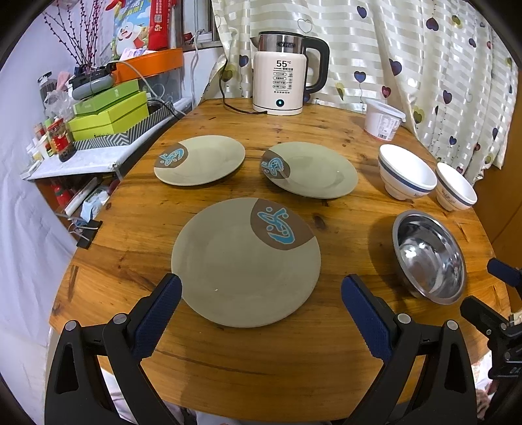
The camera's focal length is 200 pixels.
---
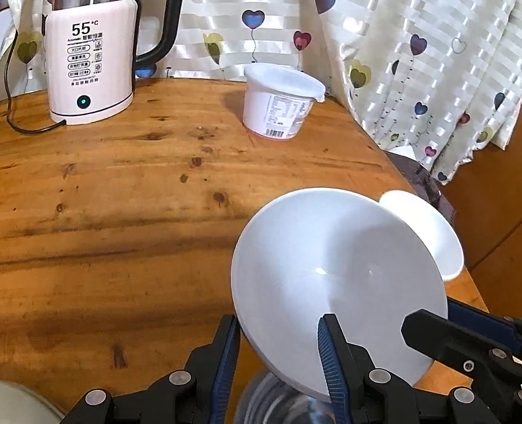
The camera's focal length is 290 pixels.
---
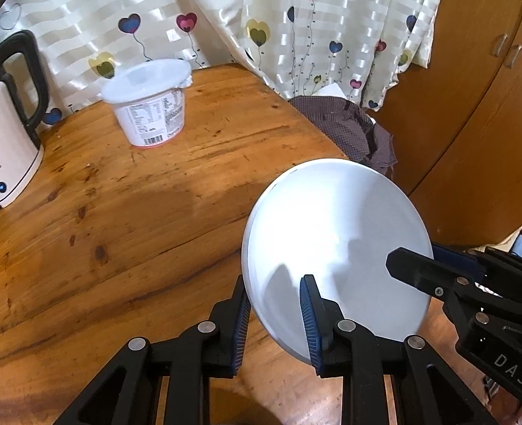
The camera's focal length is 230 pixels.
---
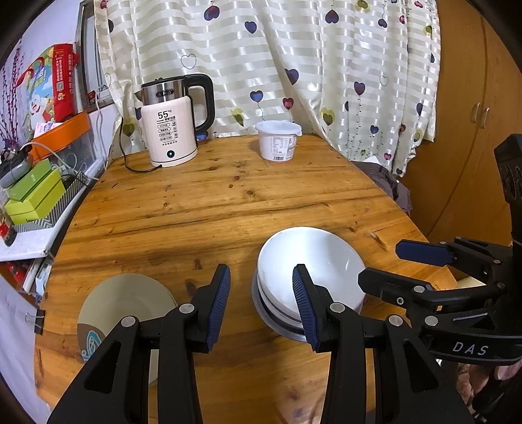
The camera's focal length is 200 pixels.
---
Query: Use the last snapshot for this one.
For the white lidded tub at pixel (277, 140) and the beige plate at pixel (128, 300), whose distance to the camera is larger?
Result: the white lidded tub
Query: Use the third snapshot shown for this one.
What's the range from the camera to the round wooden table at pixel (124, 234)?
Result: 0.207 m
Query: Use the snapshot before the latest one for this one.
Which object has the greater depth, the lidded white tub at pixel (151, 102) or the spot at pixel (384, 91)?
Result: the spot at pixel (384, 91)
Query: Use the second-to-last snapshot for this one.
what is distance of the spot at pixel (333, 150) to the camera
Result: 0.304 m
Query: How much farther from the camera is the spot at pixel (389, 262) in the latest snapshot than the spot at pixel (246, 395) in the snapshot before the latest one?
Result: 0.131 m
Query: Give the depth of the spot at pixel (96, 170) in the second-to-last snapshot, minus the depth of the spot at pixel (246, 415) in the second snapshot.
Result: 0.116 m
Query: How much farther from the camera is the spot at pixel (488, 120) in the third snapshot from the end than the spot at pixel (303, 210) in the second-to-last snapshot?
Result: 0.520 m
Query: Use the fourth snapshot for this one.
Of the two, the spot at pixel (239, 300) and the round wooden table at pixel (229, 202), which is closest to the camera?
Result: the spot at pixel (239, 300)
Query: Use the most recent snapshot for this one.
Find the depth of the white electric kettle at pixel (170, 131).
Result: 0.432 m
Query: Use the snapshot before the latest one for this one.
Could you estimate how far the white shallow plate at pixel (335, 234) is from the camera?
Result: 0.149 m
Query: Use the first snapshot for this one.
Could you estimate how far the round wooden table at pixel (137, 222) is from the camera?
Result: 0.234 m
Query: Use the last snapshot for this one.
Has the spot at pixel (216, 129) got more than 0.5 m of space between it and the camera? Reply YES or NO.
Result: YES
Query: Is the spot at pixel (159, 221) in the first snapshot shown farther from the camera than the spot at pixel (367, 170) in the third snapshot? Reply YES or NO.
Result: YES
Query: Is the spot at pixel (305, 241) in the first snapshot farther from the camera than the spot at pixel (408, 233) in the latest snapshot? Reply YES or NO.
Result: NO
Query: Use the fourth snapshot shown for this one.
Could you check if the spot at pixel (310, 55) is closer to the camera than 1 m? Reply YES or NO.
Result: YES
